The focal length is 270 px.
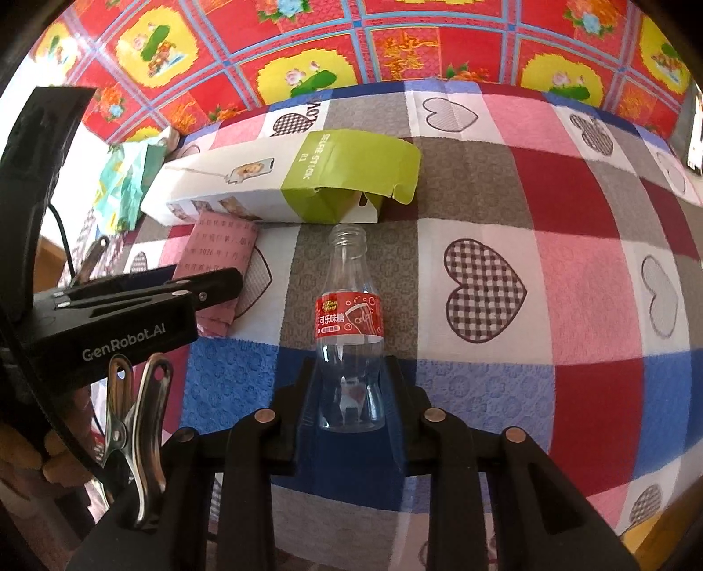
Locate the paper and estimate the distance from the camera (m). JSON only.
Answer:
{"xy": [219, 250], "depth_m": 0.156}

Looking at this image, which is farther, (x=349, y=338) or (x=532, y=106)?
(x=532, y=106)

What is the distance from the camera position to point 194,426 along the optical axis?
14.1 centimetres

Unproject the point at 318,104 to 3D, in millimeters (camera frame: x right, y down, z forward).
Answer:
(-34, -192, 223)

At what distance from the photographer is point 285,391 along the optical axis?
0.306ft

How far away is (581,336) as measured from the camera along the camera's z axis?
0.107 metres

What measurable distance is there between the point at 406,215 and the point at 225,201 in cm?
11.6

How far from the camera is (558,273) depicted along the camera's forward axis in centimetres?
12.1

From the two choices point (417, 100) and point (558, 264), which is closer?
point (558, 264)

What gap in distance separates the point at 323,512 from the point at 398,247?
15.2 centimetres

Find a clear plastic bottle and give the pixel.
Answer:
[349,307]

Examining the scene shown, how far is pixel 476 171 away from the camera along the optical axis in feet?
0.507

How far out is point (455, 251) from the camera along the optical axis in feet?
0.459

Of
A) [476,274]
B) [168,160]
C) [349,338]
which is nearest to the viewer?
[349,338]

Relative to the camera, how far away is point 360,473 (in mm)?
112

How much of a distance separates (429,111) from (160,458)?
26.9 centimetres

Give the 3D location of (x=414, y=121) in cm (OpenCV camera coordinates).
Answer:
(5.0, -14.1, 18.4)

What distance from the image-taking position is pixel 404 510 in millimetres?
100

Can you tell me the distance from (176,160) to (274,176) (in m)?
0.137
